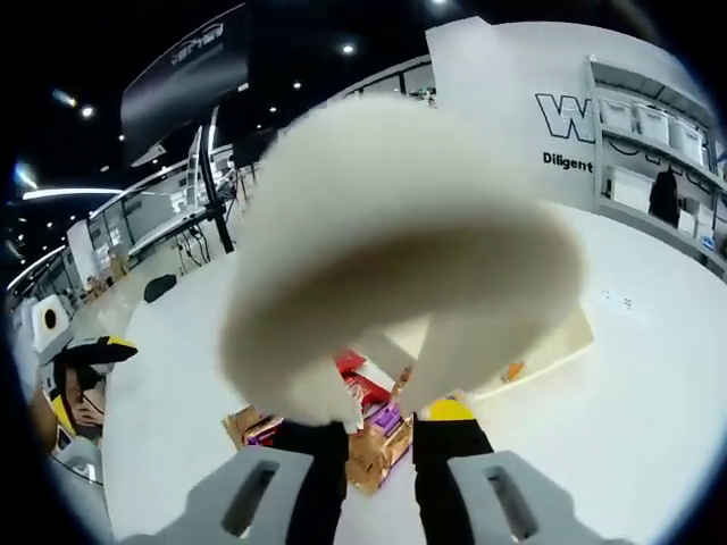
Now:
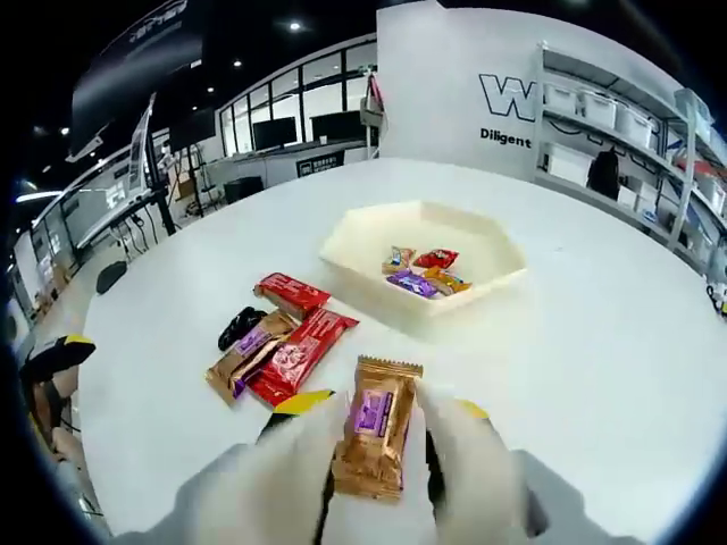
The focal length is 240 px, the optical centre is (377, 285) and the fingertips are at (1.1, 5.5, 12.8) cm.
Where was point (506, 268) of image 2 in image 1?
[574, 343]
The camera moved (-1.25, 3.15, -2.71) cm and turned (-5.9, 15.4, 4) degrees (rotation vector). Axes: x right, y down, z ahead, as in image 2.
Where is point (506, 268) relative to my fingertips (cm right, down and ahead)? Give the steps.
In image 1: (574, 343)
Lens distortion: too large to triangulate
Depth by eye: about 22.1 cm
Right of the camera: about 13.2 cm
Down from the camera: about -1.8 cm
From the fingertips = (right, down, depth) - fingertips = (13.2, -1.8, 22.1) - (1.1, 5.5, 12.8) = (12.1, -7.3, 9.3) cm
Would closing now pinch that exact spot? no
